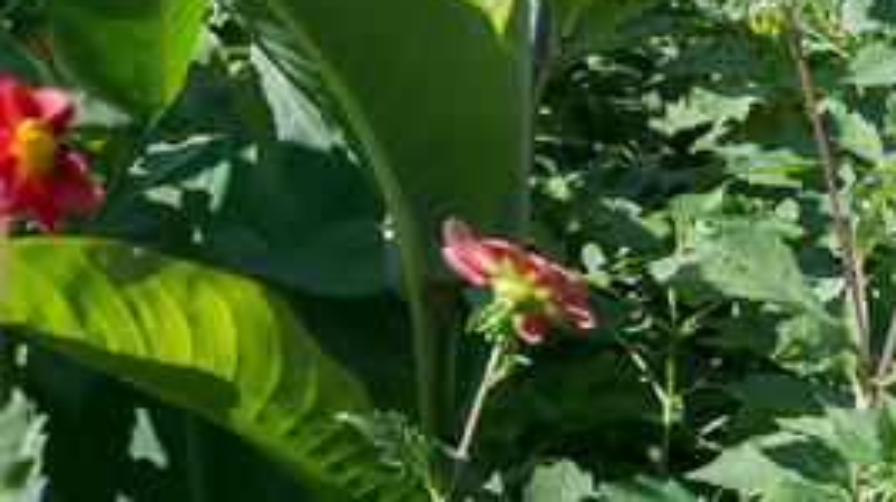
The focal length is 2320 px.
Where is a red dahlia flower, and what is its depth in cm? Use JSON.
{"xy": [519, 282], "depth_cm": 78.9}
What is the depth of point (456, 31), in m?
0.89
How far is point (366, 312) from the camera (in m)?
0.99
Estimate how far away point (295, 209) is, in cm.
98.2
